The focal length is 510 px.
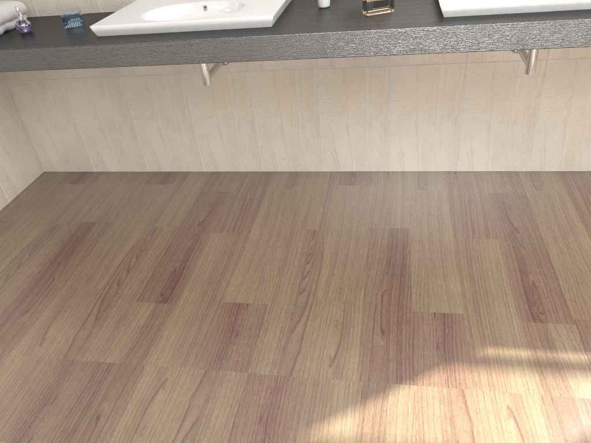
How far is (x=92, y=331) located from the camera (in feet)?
5.64

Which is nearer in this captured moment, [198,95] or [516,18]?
[516,18]

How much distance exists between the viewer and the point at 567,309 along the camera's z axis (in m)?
1.60

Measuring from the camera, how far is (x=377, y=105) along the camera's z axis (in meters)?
2.22

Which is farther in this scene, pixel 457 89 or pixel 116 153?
pixel 116 153

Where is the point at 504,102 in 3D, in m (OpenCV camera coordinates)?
(0.87, -0.50, 2.13)

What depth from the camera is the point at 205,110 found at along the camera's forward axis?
93.5 inches

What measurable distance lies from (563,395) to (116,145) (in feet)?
7.16

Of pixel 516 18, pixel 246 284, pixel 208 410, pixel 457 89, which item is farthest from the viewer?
pixel 457 89

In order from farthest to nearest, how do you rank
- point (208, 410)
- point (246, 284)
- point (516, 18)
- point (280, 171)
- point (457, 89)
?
point (280, 171) > point (457, 89) > point (246, 284) > point (516, 18) > point (208, 410)

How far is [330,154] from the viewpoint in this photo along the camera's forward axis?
2.40 metres

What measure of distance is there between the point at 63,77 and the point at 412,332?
1947mm

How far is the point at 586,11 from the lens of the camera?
1.52 metres

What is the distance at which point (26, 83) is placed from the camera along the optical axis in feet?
8.03

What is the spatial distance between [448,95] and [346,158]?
529mm

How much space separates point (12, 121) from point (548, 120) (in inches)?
97.3

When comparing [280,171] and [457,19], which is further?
[280,171]

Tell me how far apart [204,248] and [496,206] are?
1198 mm

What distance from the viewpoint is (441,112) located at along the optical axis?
2.19 m

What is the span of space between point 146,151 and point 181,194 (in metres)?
0.34

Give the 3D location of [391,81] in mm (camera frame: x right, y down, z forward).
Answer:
(404, -591, 2152)

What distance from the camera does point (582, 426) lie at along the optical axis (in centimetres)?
128

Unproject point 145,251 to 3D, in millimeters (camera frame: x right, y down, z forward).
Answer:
(-607, 120, 2065)
